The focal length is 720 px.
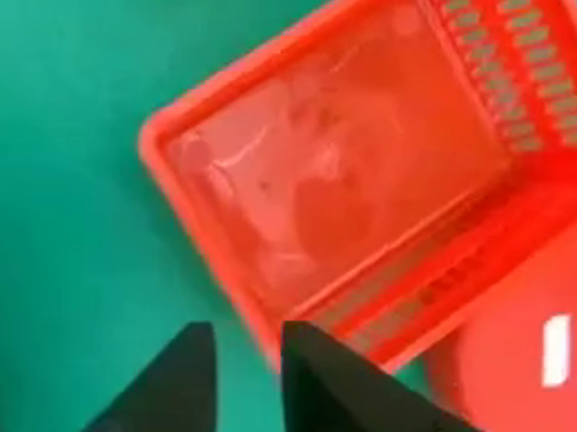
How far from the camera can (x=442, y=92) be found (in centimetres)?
29.1

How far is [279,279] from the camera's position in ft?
0.90

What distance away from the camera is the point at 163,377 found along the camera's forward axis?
8.2 centimetres

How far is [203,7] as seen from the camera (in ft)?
0.84

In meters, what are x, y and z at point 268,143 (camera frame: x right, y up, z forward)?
(-0.008, 0.026, 0.267)

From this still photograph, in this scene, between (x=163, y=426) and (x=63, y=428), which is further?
(x=63, y=428)

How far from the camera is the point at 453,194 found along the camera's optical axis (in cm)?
29.7

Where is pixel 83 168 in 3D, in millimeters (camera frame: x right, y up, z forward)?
(-72, 17, 247)

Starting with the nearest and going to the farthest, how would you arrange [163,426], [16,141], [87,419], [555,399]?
[163,426] → [16,141] → [87,419] → [555,399]

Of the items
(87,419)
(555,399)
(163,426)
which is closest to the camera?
(163,426)

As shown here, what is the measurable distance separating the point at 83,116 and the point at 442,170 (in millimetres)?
140

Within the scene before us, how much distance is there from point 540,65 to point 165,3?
131 mm

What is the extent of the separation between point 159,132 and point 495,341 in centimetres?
14.4

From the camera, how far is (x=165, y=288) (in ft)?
0.87

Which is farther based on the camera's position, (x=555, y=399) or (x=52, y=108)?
(x=555, y=399)

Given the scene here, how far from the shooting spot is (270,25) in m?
0.27

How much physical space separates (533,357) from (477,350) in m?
0.03

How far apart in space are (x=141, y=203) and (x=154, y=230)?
11mm

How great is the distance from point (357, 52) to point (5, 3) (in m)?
0.13

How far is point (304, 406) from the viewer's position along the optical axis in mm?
92

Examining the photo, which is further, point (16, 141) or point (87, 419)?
point (87, 419)

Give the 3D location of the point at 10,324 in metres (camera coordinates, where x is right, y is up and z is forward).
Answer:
(-0.098, -0.038, 0.244)

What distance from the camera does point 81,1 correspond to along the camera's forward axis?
240 mm
